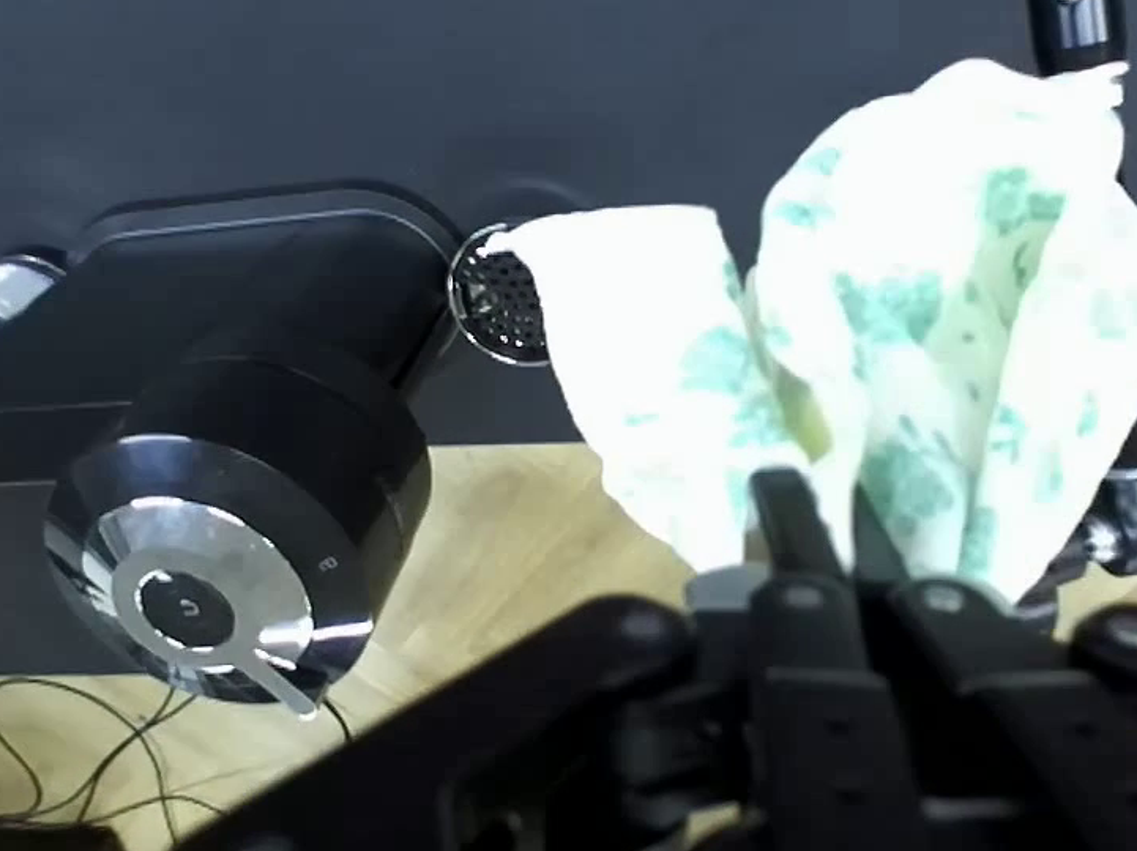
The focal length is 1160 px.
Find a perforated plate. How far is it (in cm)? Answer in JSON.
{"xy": [494, 298], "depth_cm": 68.6}
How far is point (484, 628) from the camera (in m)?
1.914
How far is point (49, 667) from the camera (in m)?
0.534
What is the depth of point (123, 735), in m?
1.599
